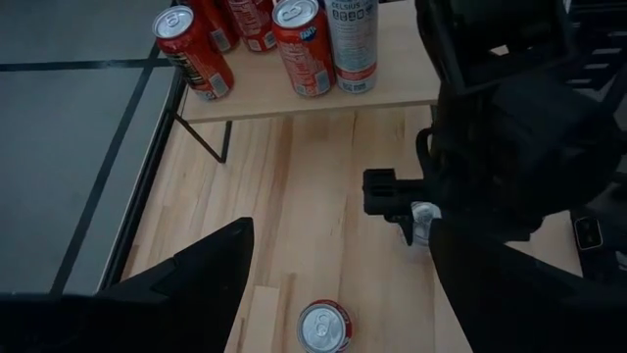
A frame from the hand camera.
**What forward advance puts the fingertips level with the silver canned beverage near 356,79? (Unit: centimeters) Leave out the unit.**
34.2

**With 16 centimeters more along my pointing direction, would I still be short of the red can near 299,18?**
Yes

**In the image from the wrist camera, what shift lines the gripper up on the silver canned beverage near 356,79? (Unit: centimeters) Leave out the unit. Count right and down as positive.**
(+4.2, -3.6)

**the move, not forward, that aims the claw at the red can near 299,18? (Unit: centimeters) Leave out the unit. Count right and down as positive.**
(-3.0, -10.5)

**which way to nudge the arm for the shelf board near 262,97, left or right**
left

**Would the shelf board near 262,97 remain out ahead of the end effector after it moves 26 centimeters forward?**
Yes

